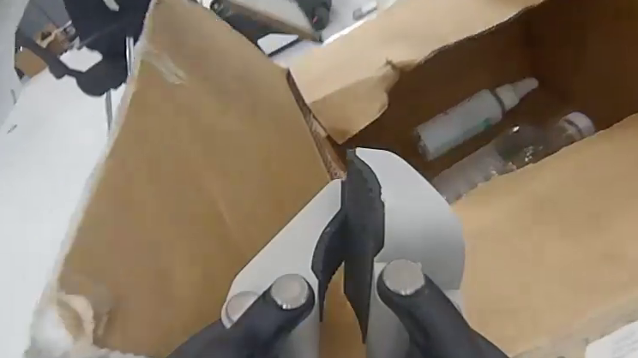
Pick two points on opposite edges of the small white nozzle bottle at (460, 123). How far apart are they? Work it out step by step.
Real size ≈ 14.5 cm
Endpoints: (418, 148), (537, 80)
Size in pixels = √((537 − 418)² + (148 − 80)²) = 137 px
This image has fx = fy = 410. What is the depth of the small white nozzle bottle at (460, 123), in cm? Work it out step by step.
Depth = focal length × real size ÷ size in pixels = 410 × 14.5 ÷ 137 = 43.4 cm
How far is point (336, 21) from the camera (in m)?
2.276
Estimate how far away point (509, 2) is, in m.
0.280
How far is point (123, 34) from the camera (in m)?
1.838
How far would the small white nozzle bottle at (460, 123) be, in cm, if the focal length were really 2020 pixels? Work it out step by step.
Depth = focal length × real size ÷ size in pixels = 2020 × 14.5 ÷ 137 = 213.8 cm
